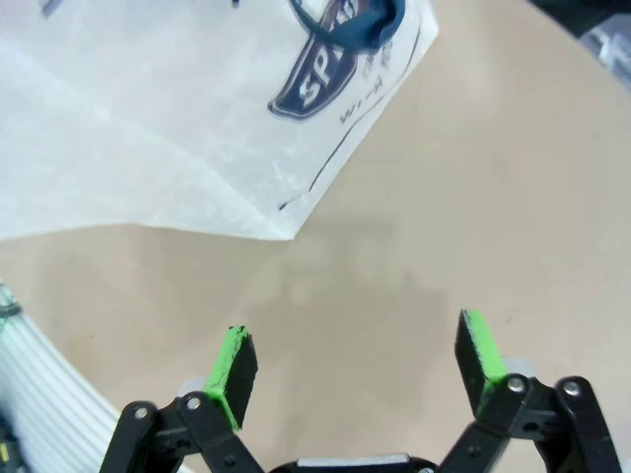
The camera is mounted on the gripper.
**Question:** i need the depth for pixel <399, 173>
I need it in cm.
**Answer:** It's 29.5 centimeters away.

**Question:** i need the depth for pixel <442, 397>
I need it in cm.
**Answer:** It's 27.3 centimeters away.

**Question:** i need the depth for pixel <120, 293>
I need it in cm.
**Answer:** It's 31.6 centimeters away.

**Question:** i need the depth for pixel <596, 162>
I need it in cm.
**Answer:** It's 27.1 centimeters away.

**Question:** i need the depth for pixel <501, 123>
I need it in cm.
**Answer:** It's 28.7 centimeters away.

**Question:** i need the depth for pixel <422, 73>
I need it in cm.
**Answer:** It's 30.1 centimeters away.

